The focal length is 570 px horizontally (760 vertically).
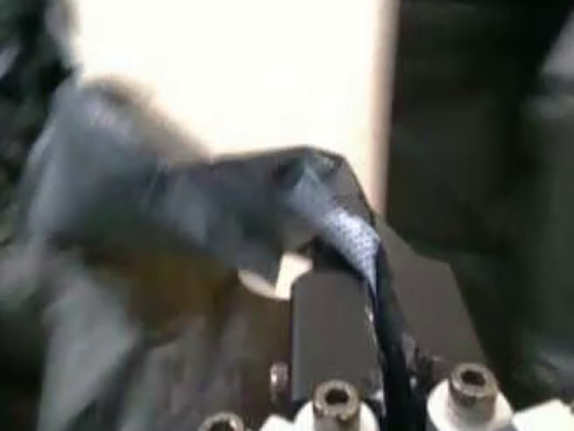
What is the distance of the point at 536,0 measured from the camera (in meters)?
0.282

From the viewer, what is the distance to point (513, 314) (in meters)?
0.310

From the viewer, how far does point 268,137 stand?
51.6cm

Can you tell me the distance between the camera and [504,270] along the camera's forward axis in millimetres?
317

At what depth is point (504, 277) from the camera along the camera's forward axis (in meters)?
0.317

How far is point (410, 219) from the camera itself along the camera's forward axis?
0.358 m
